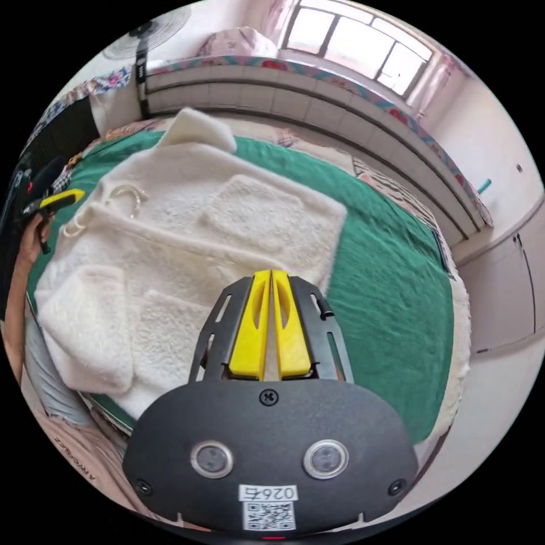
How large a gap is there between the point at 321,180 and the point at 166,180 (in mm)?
399

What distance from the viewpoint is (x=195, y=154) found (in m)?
0.293

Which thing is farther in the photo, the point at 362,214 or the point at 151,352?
the point at 362,214

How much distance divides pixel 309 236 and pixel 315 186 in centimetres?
19.5

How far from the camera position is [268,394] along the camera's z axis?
0.156ft

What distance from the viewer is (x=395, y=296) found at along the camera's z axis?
1.051 feet

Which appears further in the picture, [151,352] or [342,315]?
[342,315]

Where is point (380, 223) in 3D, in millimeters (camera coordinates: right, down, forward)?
(317, -160, 395)

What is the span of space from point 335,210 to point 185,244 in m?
0.297

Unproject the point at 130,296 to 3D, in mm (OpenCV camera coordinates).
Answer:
(-242, 32, 205)

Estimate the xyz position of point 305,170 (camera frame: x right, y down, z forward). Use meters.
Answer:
(0.092, -0.307, 0.392)

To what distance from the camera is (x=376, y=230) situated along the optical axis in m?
0.385

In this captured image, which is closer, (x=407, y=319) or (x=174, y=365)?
(x=174, y=365)

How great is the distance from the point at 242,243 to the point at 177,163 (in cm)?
28.2

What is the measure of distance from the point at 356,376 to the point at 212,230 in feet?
1.235

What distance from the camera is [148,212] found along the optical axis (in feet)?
0.845

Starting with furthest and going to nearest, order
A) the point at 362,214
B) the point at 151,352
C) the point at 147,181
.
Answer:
the point at 362,214
the point at 147,181
the point at 151,352

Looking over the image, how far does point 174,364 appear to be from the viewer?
18.9 cm

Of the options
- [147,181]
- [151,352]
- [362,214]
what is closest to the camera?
[151,352]

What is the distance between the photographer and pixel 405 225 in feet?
1.378

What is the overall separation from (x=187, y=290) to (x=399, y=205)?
0.725 m

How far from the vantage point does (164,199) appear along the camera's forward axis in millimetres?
273

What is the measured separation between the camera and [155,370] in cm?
17.8
